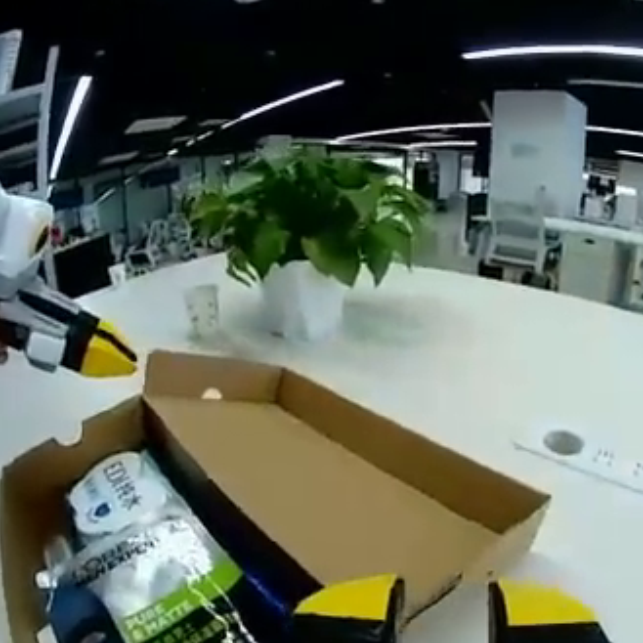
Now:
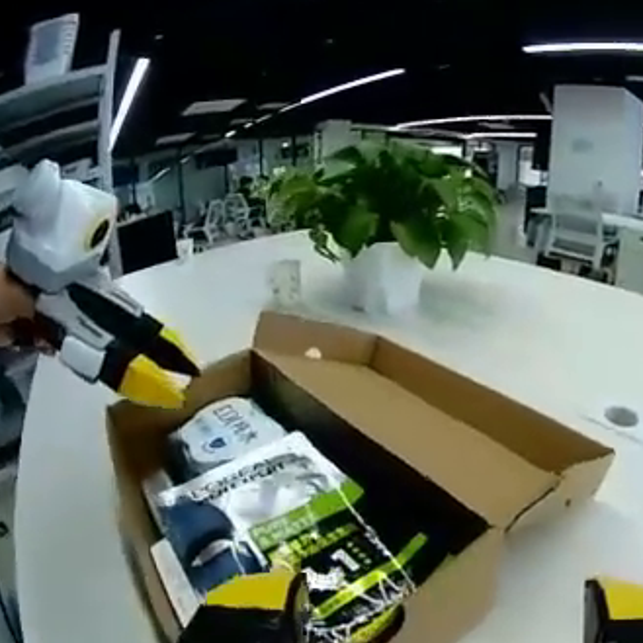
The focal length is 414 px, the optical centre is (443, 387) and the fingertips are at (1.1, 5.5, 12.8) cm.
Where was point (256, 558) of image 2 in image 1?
out of view
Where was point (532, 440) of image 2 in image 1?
[452, 484]
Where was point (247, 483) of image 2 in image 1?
[123, 562]
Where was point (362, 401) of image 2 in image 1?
[258, 451]
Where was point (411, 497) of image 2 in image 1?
[289, 583]
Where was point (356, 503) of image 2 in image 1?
[231, 589]
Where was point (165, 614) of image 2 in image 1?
out of view
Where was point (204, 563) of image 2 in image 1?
out of view
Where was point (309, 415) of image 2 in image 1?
[194, 476]
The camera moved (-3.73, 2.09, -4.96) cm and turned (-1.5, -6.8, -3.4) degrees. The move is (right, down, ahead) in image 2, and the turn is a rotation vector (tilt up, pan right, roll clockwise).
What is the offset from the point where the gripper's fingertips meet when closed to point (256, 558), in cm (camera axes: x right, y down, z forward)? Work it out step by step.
Same point in image 1: out of view, so can't triangulate
Depth by eye ≈ 18.4 cm
Right of the camera ≈ -9.6 cm
Down from the camera ≈ 8.8 cm
Offset = (right, down, depth) - fingertips = (-9.6, 8.8, 18.4) - (1.1, 5.5, 12.8) = (-10.7, 3.3, 5.6) cm
If I closed now, would that point be between the fingertips? no
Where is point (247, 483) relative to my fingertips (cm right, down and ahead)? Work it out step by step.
Same point in image 1: (123, 562)
Lens distortion: too large to triangulate
Depth by eye ≈ 23.2 cm
Right of the camera ≈ -12.2 cm
Down from the camera ≈ 6.0 cm
Offset = (right, down, depth) - fingertips = (-12.2, 6.0, 23.2) - (1.1, 5.5, 12.8) = (-13.3, 0.5, 10.4) cm
If I closed now, would that point be between the fingertips? no
